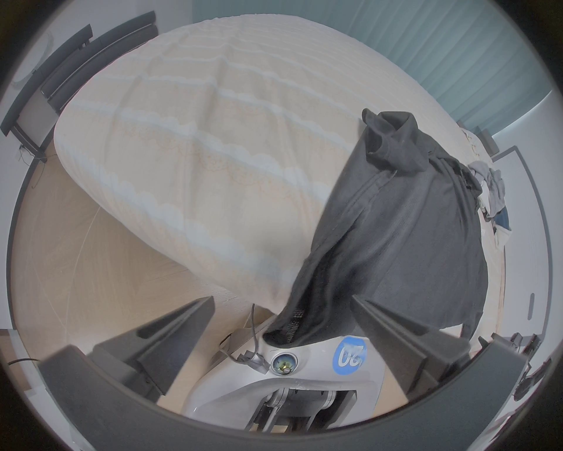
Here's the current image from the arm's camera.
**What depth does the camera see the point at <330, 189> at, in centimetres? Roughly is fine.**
13 centimetres from the camera.

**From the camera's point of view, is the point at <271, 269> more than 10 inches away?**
No.

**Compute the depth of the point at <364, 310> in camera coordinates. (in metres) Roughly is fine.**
I'd say 0.08 metres.

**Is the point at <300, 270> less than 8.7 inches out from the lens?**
Yes.

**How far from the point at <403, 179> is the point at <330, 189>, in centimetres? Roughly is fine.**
I'd say 12 centimetres.

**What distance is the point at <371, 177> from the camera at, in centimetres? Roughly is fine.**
Looks like 14 centimetres.

